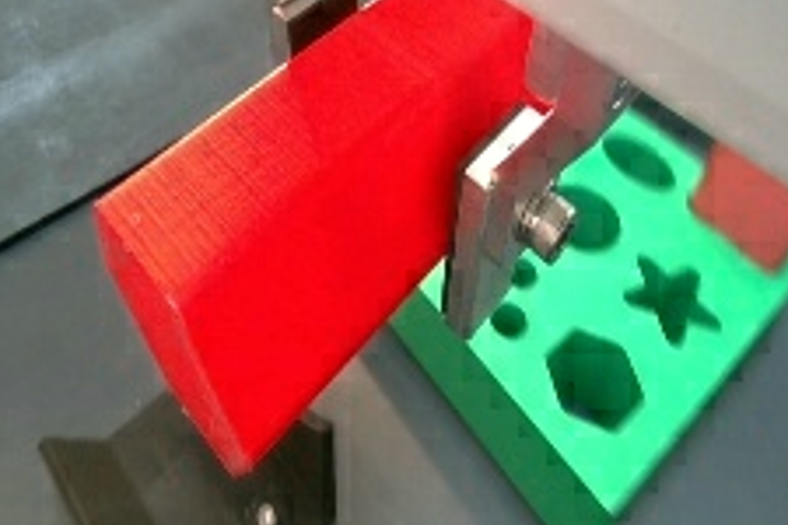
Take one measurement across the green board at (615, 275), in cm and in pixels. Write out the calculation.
Actual span ≈ 23.6 cm
Edge pixels: (487, 446), (702, 161)
Apparent span = √((702 − 487)² + (446 − 161)²) = 357 px
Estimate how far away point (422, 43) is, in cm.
13.3
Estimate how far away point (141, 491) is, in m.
0.30
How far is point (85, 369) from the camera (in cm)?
35.4
